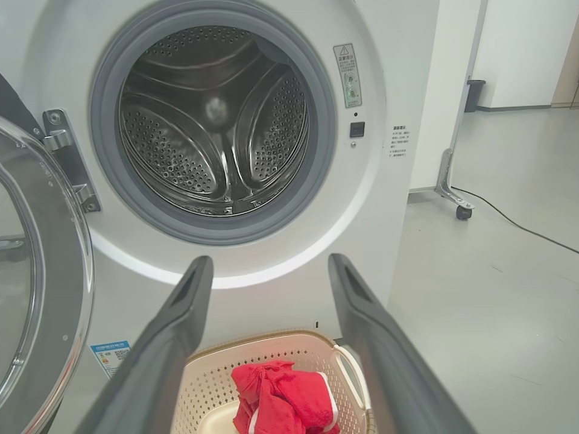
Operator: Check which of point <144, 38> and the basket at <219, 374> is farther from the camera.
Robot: The basket at <219, 374> sits farther back.
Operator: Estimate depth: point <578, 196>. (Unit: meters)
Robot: Close to 1.275 meters.
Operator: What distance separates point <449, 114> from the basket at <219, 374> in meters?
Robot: About 1.096 meters apart.
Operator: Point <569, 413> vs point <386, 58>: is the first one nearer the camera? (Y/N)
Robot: N
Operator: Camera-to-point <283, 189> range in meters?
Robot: It's about 0.469 meters away.
